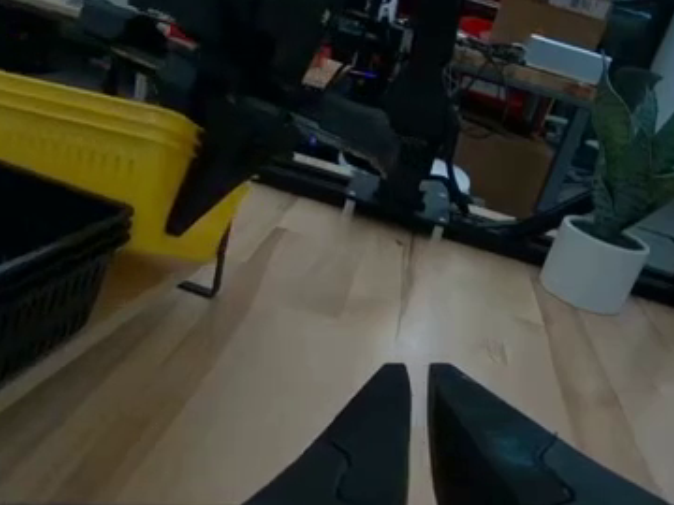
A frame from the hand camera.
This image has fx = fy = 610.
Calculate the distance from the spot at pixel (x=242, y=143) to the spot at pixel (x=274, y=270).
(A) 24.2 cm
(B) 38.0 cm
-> (A)
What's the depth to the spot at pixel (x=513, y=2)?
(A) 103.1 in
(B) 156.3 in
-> (A)
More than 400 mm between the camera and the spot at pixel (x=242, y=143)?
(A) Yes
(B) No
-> (B)
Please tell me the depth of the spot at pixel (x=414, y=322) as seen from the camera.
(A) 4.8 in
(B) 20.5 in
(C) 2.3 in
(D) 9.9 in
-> (B)
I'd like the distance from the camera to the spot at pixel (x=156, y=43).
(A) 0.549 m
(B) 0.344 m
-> (B)
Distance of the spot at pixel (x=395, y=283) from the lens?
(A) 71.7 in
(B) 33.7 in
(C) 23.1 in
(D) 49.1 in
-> (C)
